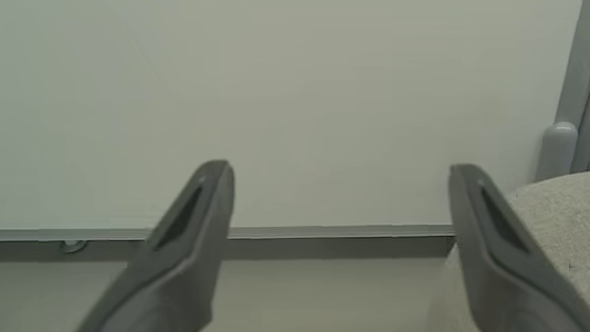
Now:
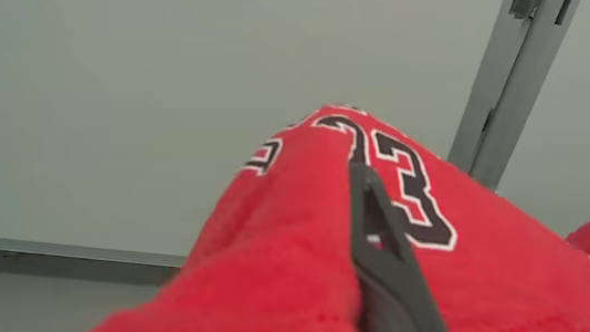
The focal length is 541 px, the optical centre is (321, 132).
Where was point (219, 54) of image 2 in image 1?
[310, 19]
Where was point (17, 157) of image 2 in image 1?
[137, 150]
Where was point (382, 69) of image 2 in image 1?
[479, 5]
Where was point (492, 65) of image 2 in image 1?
out of view
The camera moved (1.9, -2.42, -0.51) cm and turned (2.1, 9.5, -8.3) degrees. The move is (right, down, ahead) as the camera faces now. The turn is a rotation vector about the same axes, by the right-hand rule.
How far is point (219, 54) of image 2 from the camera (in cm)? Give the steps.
Same point in image 1: (310, 19)
Lens distortion: small
With the camera's turn undone = (310, 19) rotated by (-2.1, -9.5, 8.3) degrees = (235, 31)
Parallax in y = 31 - 54 = -23 px
Pixels from centre = 31 - 132 = -101 px
Depth = (focal length * move down - pixels from centre * move ahead) / parallax = (541 * (-2.42) - (-101) * (-0.51)) / (-23) = (-1309.22 - 51.51) / (-23) = -1360.73 / (-23) = 59.2 cm
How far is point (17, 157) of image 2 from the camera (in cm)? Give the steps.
Same point in image 1: (137, 150)
Lens distortion: small
With the camera's turn undone = (137, 150) rotated by (-2.1, -9.5, 8.3) degrees = (28, 136)
Parallax in y = 136 - 157 = -21 px
Pixels from centre = 136 - 132 = 4 px
Depth = (focal length * move down - pixels from centre * move ahead) / parallax = (541 * (-2.42) - 4 * (-0.51)) / (-21) = (-1309.22 - (-2.04)) / (-21) = -1307.18 / (-21) = 62.2 cm
